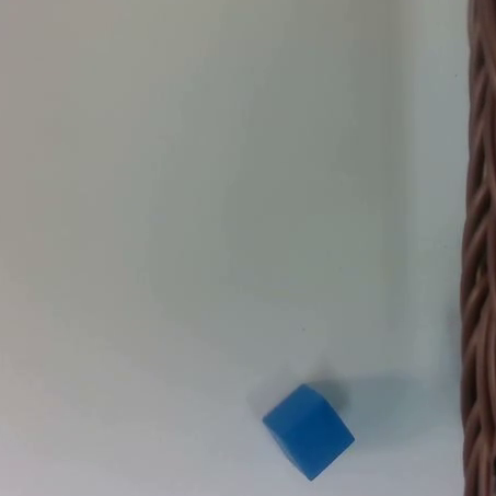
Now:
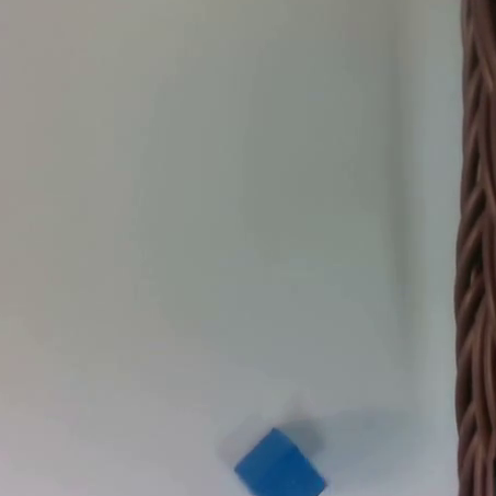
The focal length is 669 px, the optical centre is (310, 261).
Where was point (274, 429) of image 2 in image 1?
[302, 385]
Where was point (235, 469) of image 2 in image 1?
[264, 419]
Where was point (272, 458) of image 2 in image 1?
[301, 411]
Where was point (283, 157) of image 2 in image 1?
[327, 116]
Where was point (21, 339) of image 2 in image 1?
[64, 279]
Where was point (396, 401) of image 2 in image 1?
[420, 365]
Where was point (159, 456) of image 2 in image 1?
[191, 402]
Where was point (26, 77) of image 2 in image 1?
[83, 15]
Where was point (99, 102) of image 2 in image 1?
[152, 47]
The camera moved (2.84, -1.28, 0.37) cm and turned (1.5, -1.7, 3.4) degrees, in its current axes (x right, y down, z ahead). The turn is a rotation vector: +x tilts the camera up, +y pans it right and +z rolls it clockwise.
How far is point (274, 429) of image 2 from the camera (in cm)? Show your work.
Same point in image 1: (302, 385)
Lens distortion: small
Without the rotation = (302, 385) rotated by (-1.5, 1.7, -3.4) degrees = (330, 403)
Disparity in x = 330 − 274 = 56 px
Pixels from centre = 330 − 310 = 20 px
Depth = (focal length × move right − pixels from centre × move ahead) ÷ disparity = (669 × 2.84 − 20 × 0.37) ÷ 56 = (1899.96 − 7.4) ÷ 56 = 1892.56 ÷ 56 = 33.8 cm
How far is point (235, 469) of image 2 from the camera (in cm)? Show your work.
Same point in image 1: (264, 419)
Lens distortion: small
Without the rotation = (264, 419) rotated by (-1.5, 1.7, -3.4) degrees = (294, 439)
Disparity in x = 294 − 235 = 59 px
Pixels from centre = 294 − 310 = -16 px
Depth = (focal length × move right − pixels from centre × move ahead) ÷ disparity = (669 × 2.84 − (-16) × 0.37) ÷ 59 = (1899.96 − (-5.92)) ÷ 59 = 1905.88 ÷ 59 = 32.3 cm
